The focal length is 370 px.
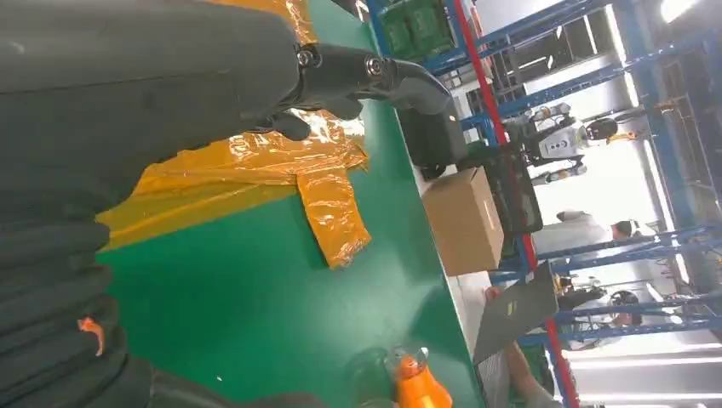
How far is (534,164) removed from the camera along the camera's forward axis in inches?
142.56

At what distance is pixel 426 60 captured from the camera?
2.87 m

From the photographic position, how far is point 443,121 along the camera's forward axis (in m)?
0.90
